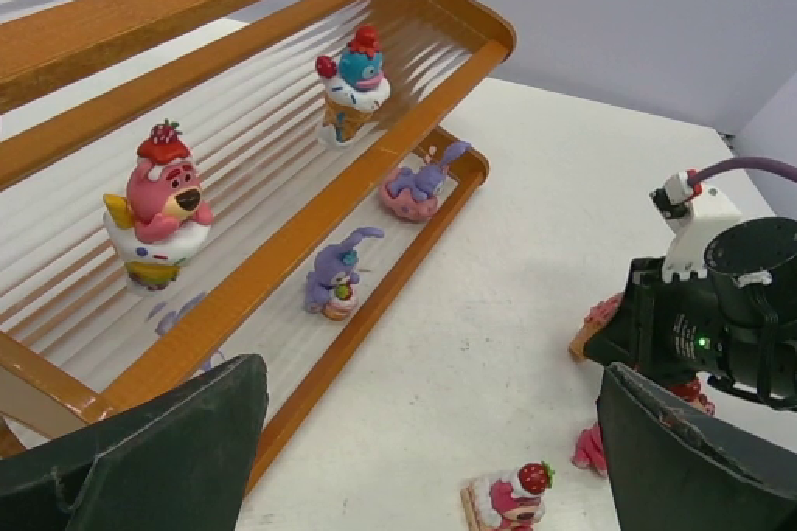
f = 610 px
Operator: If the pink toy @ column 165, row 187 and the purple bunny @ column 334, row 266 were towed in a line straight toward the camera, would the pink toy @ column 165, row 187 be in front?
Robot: Yes.
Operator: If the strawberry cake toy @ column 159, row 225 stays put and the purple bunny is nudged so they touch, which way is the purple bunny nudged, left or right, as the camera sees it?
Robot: Left.
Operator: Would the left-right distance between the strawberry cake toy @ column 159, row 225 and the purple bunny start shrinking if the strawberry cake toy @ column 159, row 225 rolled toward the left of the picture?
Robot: No.
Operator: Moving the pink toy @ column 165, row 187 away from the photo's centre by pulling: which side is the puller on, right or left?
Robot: Left.
